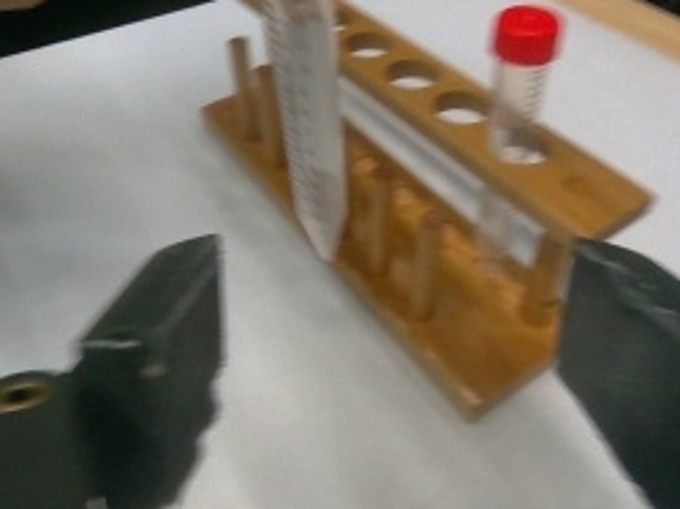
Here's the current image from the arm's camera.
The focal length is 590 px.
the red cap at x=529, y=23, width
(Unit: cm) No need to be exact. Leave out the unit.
2
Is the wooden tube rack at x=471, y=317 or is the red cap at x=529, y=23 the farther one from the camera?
wooden tube rack
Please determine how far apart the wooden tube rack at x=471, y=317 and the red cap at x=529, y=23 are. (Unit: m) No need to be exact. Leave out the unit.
0.12
